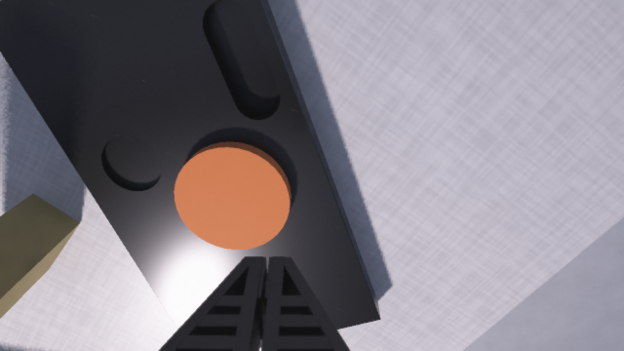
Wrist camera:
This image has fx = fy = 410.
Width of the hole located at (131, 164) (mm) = 27 mm
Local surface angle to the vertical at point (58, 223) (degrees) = 0°
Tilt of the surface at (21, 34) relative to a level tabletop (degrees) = 0°
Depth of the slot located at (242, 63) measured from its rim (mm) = 8 mm
